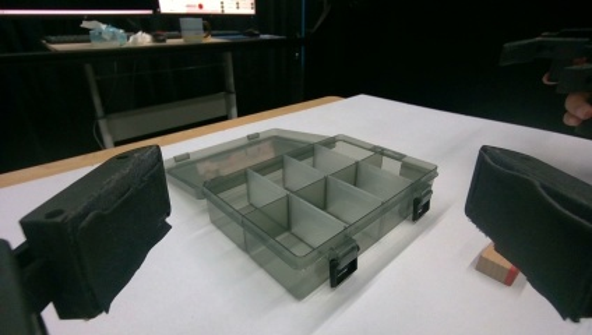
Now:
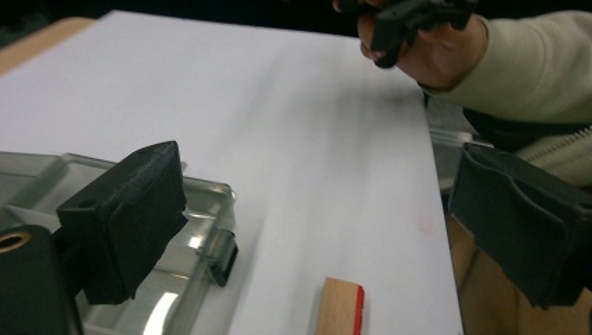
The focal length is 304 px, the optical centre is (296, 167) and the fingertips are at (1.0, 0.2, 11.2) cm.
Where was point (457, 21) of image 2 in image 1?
out of view
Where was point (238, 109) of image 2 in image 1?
[438, 150]
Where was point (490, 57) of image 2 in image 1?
out of view
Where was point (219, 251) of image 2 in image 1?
[421, 192]
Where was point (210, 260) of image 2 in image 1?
[415, 193]
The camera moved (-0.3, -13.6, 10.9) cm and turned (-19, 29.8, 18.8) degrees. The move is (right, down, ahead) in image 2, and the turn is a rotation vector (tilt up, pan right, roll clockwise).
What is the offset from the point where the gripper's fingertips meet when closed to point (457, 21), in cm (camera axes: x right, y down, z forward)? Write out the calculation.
In image 1: out of view, so can't triangulate
Depth by eye ≈ 19.9 cm
Right of the camera ≈ 10.7 cm
Down from the camera ≈ -9.7 cm
From the fingertips = (right, down, depth) - fingertips = (10.7, -9.7, 19.9) - (1.0, 0.2, 11.2) = (9.7, -9.9, 8.7) cm
Would the fingertips close on that exact spot? no
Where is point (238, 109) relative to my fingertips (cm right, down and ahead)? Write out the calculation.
In image 1: (438, 150)
Lens distortion: small
Without the rotation = (438, 150) rotated by (19, -29.8, -18.8) degrees = (247, 29)
Disparity in y = 29 - 109 = -80 px
Pixels from centre = 29 - 167 = -138 px
Depth = (focal length × move down - pixels from centre × move ahead) / disparity = (304 × (-13.6) - (-138) × 10.9) / (-80) = (-4134.4 - (-1504.2)) / (-80) = -2630.2 / (-80) = 32.9 cm
Right of the camera = (x - centre x) × depth / focal length = (238 - 296) × 32.9 / 304 = -6.3 cm
Down from the camera = (y - centre y) × depth / focal length = (109 - 167) × 32.9 / 304 = -6.3 cm
From the fingertips = (right, down, depth) - fingertips = (-6.3, -6.3, 32.9) - (1.0, 0.2, 11.2) = (-7.3, -6.5, 21.7) cm
Would the fingertips close on that exact spot? no
